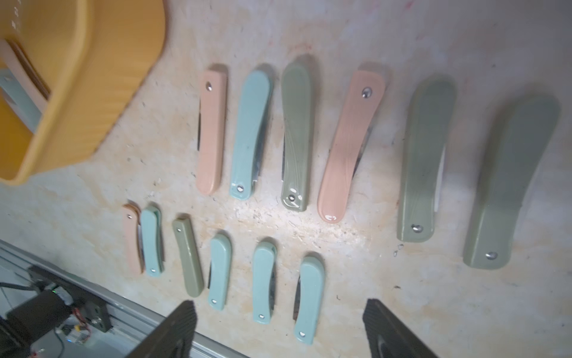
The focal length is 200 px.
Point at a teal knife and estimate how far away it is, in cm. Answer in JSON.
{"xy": [257, 88], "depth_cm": 14.5}
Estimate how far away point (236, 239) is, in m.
0.21
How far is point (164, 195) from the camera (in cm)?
22.1
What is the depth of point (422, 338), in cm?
17.4
